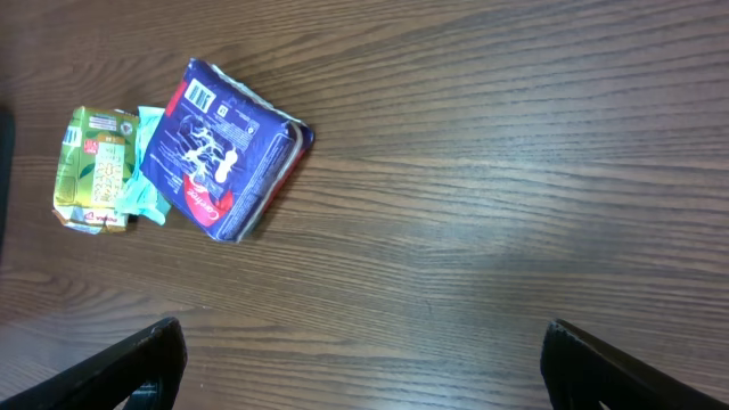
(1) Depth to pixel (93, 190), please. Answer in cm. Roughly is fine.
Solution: 39 centimeters
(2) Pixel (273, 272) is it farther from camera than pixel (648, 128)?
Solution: Yes
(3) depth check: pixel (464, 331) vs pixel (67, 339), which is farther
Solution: Pixel (67, 339)
